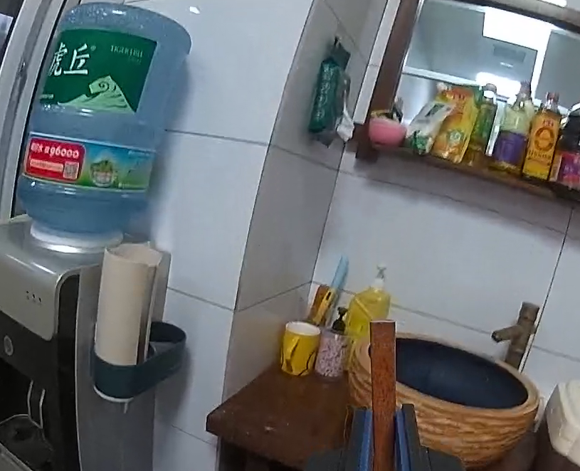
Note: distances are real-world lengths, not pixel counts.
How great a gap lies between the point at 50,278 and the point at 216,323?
33.1 cm

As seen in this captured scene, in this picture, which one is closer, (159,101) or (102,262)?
(102,262)

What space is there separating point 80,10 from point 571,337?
1.255m

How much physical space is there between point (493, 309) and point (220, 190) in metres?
0.695

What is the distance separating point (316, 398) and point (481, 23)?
1.004 m

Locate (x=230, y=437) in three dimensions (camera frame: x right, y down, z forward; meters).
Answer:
(-0.119, 0.351, 0.715)

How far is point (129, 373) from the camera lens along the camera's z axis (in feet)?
2.051

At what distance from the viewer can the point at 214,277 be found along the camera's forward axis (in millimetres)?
792

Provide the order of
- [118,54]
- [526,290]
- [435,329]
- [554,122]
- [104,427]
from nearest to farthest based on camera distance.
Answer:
1. [118,54]
2. [104,427]
3. [554,122]
4. [526,290]
5. [435,329]

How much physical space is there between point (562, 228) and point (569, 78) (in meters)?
0.394

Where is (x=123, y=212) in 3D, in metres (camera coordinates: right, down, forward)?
(-0.294, -0.048, 0.730)

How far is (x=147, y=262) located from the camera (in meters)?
0.633

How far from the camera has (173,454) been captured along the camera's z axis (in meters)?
0.863

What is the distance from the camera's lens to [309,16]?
0.717 metres

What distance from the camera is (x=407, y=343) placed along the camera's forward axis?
92.3cm

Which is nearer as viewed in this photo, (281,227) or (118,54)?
(118,54)

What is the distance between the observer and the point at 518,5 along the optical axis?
2.908 ft

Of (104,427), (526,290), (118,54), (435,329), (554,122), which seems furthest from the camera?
(435,329)

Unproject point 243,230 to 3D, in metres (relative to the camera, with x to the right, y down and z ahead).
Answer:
(-0.081, -0.010, 0.766)

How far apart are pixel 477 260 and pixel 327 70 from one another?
56.6 centimetres

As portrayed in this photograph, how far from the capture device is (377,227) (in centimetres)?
107.7

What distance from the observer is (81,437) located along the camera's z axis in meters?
0.646
